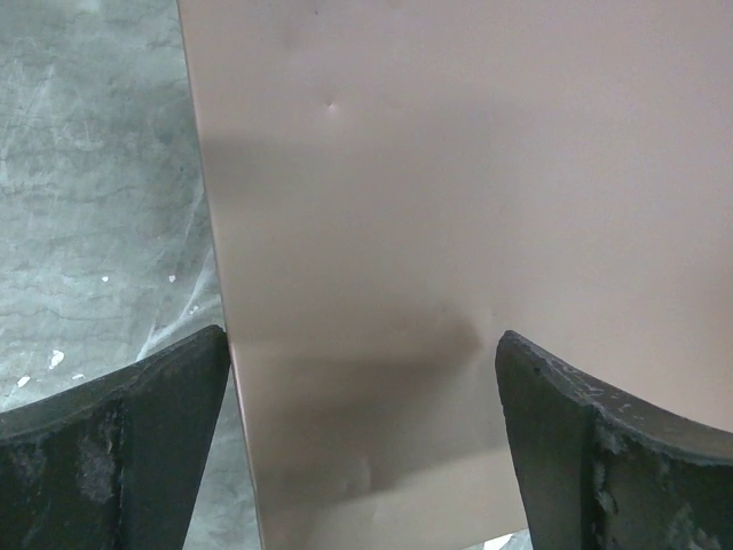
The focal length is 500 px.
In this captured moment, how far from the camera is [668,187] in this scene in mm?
162

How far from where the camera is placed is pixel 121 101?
18.2cm

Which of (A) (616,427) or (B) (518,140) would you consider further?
(B) (518,140)

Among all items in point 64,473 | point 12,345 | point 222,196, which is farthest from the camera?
point 12,345

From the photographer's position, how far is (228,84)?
128mm

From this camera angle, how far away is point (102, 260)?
183mm

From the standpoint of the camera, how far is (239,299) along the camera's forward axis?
13.3cm

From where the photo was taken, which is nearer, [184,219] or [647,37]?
[647,37]

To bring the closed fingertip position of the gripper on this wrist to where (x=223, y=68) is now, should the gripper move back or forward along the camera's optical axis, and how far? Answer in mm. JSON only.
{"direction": "back", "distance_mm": 22}

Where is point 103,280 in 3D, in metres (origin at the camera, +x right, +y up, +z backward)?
(-0.097, -0.002, -0.184)

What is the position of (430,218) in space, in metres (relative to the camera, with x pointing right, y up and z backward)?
(0.018, 0.016, -0.142)

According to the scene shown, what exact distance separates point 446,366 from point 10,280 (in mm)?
153

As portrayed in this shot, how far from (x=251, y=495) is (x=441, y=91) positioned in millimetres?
171

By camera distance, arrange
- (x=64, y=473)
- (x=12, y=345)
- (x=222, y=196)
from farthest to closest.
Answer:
1. (x=12, y=345)
2. (x=222, y=196)
3. (x=64, y=473)

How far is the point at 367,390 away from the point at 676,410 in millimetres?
116

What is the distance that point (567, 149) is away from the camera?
152mm

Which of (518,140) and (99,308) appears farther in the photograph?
(99,308)

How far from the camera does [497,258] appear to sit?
0.148 m

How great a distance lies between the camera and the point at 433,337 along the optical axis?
144mm

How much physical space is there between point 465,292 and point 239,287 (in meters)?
0.064

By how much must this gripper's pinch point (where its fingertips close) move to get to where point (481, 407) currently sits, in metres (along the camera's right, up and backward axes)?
(0.037, -0.022, 0.000)

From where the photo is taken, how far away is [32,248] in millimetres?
177

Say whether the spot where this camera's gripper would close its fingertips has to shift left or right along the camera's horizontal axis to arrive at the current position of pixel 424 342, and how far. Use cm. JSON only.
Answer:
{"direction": "right", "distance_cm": 1.8}

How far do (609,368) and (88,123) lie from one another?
201 mm

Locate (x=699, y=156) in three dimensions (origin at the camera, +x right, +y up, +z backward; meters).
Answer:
(0.114, 0.041, -0.165)

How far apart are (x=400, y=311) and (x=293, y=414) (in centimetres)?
4.1

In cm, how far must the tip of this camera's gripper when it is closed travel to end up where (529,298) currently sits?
5.3
